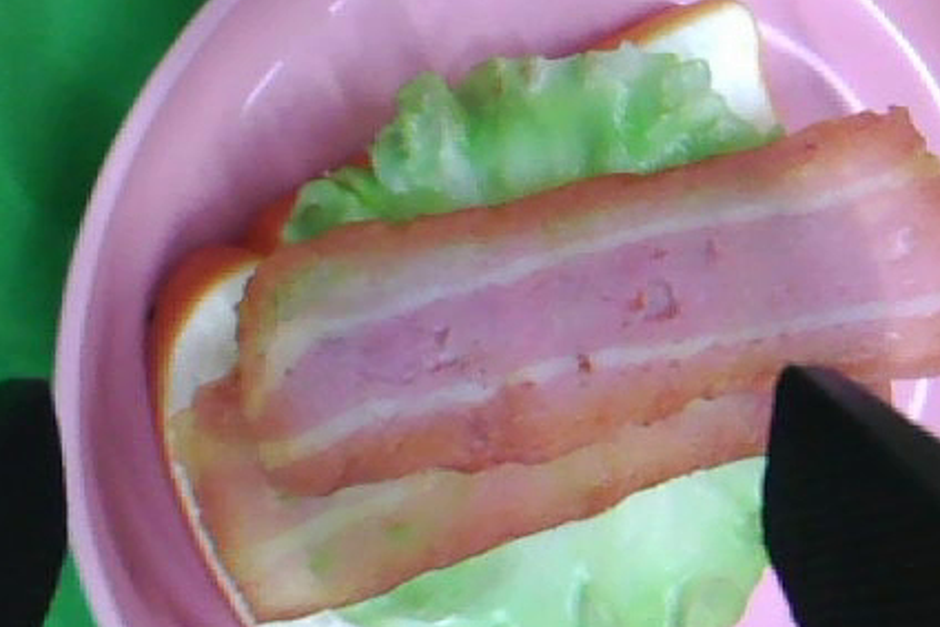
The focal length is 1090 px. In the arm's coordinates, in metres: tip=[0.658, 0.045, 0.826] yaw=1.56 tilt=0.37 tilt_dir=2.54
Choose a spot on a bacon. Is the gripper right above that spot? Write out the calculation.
Bacon: pixel (468, 340)
Spot straight below the gripper: (327, 335)
Gap right in the image ≈ 0.024 m
Gap up in the image ≈ -0.002 m
Image right, in the arm's axes = (cos(yaw), sin(yaw)) = (cos(1.56), sin(1.56)) = (0.011, 1.000)
Image up, in the arm's axes = (-sin(yaw), cos(yaw)) = (-1.000, 0.011)
Move = gap right · image right + gap up · image up = 0.024 · (0.011, 1.000) + (-0.002) · (-1.000, 0.011) = (0.002, 0.024) m
Goal = tip + move = (0.658, 0.045) + (0.002, 0.024) = (0.660, 0.069) m
Distance to move = √(0.002² + 0.024²) = 0.024 m
Lined up (within 0.02 m)? 0.024 ≥ 0.02, so no
